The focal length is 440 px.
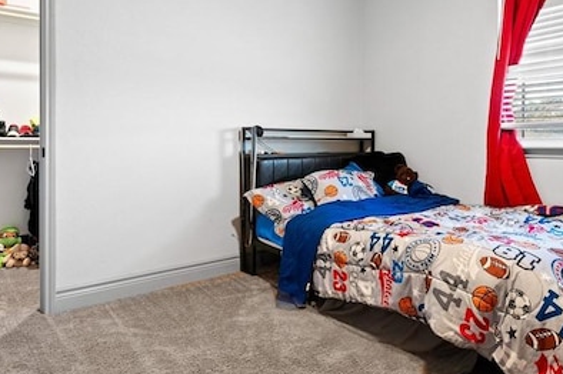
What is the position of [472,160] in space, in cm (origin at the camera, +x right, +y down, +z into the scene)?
(145, -21, 335)

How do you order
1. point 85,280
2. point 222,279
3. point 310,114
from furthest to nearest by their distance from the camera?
point 310,114 → point 222,279 → point 85,280

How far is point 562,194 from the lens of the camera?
9.44ft

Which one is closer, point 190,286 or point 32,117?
point 190,286

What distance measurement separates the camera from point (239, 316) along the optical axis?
8.27 ft

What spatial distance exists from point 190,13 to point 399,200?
1981mm

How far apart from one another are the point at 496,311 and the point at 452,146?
6.60 feet

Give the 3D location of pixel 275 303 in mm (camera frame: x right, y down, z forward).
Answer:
(-39, 702, 2718)

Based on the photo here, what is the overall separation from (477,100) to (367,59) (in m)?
1.20

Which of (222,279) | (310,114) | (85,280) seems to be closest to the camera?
(85,280)

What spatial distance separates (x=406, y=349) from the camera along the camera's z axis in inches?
83.3

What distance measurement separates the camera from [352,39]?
4.08 m

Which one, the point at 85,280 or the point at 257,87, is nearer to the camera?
the point at 85,280

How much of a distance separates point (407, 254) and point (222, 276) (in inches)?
64.7

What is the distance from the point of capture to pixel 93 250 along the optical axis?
2.71 meters

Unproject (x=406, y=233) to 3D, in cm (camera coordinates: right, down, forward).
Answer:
(62, 23, 220)

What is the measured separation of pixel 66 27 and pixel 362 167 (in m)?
2.35

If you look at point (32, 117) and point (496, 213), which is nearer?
point (496, 213)

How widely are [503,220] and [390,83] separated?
1.78 meters

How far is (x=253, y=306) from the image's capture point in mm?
2675

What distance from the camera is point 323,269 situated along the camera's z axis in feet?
8.15

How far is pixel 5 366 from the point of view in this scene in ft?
6.41

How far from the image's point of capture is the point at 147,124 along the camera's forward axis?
289cm
